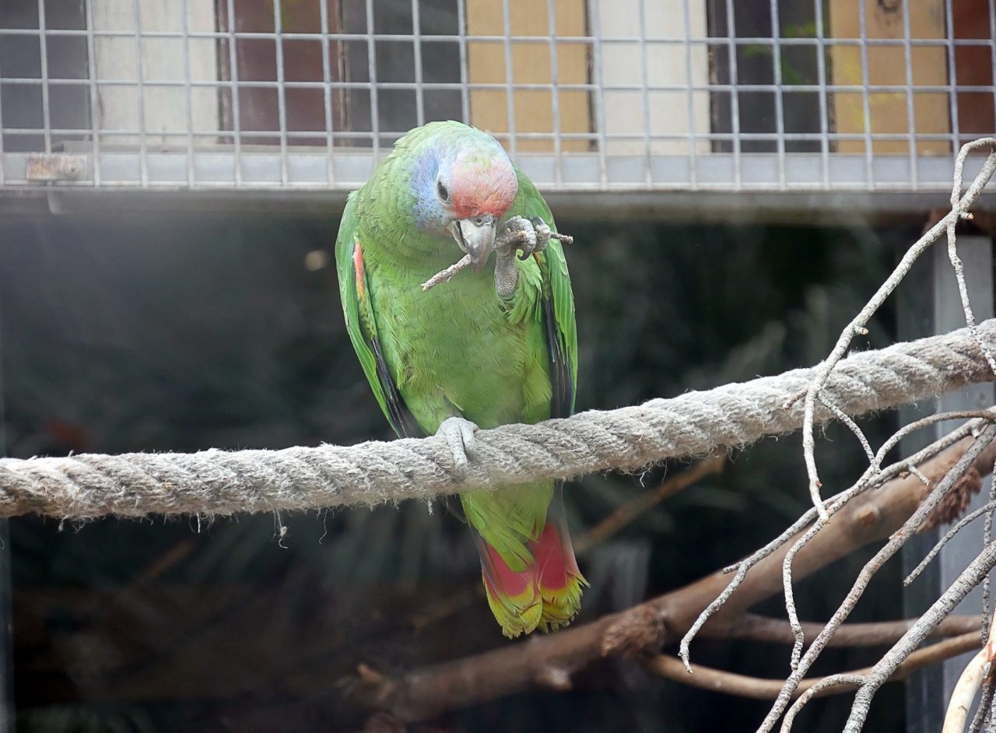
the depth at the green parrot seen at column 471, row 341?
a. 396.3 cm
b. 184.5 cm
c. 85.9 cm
c.

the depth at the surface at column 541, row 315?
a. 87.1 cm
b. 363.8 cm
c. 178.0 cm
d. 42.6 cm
a.

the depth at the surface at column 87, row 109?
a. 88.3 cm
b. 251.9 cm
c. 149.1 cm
a.

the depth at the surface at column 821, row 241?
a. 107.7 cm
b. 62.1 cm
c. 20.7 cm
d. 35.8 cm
a.

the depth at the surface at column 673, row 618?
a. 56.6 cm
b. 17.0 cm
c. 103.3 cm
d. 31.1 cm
c.

